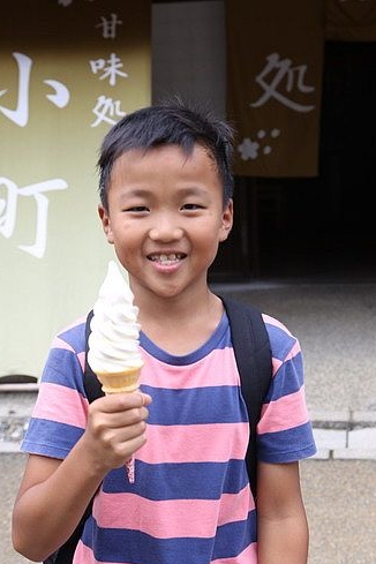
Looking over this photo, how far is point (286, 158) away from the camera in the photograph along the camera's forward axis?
922 centimetres

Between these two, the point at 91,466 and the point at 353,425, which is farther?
the point at 353,425

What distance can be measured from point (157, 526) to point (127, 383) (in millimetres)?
345

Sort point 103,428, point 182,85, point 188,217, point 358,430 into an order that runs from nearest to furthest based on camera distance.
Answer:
point 103,428 < point 188,217 < point 358,430 < point 182,85

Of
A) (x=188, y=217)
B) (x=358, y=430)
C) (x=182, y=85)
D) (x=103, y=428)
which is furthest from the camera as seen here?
(x=182, y=85)

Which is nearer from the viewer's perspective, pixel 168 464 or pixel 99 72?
pixel 168 464

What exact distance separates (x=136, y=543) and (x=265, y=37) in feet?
25.5

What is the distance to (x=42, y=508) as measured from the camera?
5.13 feet

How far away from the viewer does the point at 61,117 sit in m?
6.84

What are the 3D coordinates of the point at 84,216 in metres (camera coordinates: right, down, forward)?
(-0.75, -0.48, 6.76)

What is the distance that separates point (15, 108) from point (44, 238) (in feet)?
3.24

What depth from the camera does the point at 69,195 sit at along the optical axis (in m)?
6.80

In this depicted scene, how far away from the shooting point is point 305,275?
1137 centimetres

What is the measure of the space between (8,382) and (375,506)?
315cm

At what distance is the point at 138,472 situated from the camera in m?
1.66

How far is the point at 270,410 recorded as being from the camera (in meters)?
1.76

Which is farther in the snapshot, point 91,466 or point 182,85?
point 182,85

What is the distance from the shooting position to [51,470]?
5.38 ft

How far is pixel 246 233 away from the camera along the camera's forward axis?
10320 mm

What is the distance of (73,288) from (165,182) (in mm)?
5156

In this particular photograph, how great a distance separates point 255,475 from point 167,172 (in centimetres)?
61

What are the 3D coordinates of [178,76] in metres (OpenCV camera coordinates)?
(-0.09, -1.97, 8.94)

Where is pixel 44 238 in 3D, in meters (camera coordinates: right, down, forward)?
(-1.05, -0.32, 6.81)
